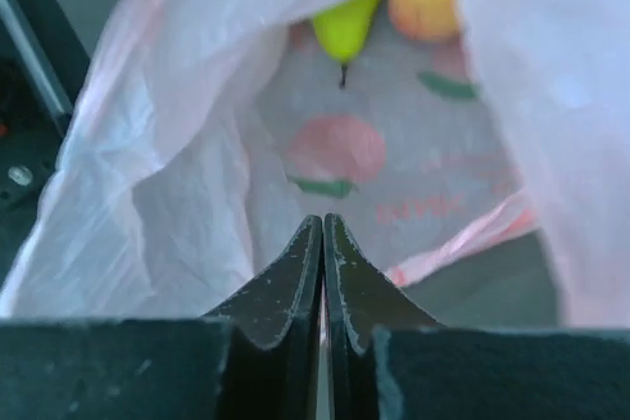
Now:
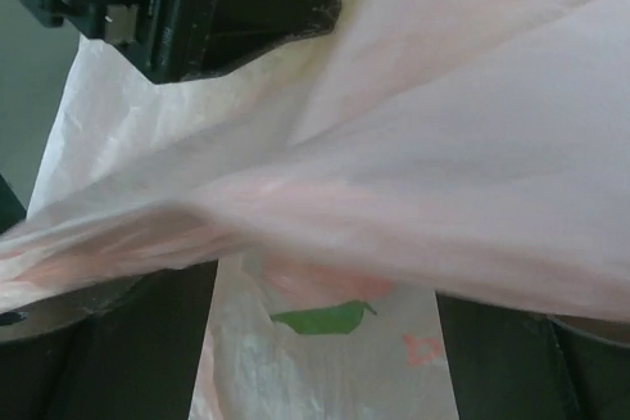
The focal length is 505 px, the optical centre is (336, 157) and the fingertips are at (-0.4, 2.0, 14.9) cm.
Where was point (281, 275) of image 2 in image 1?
[296, 155]
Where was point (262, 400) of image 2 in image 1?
[273, 222]
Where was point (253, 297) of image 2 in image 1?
[277, 164]
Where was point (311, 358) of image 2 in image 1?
[308, 207]
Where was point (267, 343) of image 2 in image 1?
[282, 191]
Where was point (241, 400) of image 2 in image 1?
[260, 219]
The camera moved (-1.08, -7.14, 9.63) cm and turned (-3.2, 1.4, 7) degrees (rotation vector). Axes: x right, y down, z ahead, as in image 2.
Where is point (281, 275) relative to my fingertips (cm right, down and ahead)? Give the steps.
In image 1: (296, 155)
Lens distortion: small
Without the rotation = (296, 155) rotated by (3.2, -1.4, -7) degrees = (282, 132)
Parallax in y = 132 - 275 = -143 px
Pixels from centre = 132 - 157 = -25 px
Depth = (focal length * move down - pixels from centre * move ahead) / parallax = (505 * (-7.14) - (-25) * 9.63) / (-143) = (-3605.7 - (-240.75)) / (-143) = -3364.95 / (-143) = 23.5 cm
Right of the camera = (x - centre x) * depth / focal length = (281 - 336) * 23.5 / 505 = -2.6 cm
Down from the camera = (y - centre y) * depth / focal length = (275 - 157) * 23.5 / 505 = 5.5 cm
Offset = (right, down, depth) - fingertips = (-2.6, 5.5, 23.5) - (-0.4, 2.0, 14.9) = (-2.2, 3.5, 8.6) cm
Is that point where the fingertips would close? no
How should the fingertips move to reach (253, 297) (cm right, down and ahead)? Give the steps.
In image 1: (277, 164)
Lens distortion: small
Without the rotation = (277, 164) rotated by (3.2, -1.4, -7) degrees = (264, 144)
Parallax in y = 144 - 297 = -153 px
Pixels from centre = 144 - 157 = -13 px
Depth = (focal length * move down - pixels from centre * move ahead) / parallax = (505 * (-7.14) - (-13) * 9.63) / (-153) = (-3605.7 - (-125.19)) / (-153) = -3480.51 / (-153) = 22.7 cm
Right of the camera = (x - centre x) * depth / focal length = (253 - 336) * 22.7 / 505 = -3.7 cm
Down from the camera = (y - centre y) * depth / focal length = (297 - 157) * 22.7 / 505 = 6.3 cm
Offset = (right, down, depth) - fingertips = (-3.7, 6.3, 22.7) - (-0.4, 2.0, 14.9) = (-3.3, 4.3, 7.8) cm
Is that point where the fingertips would close? no
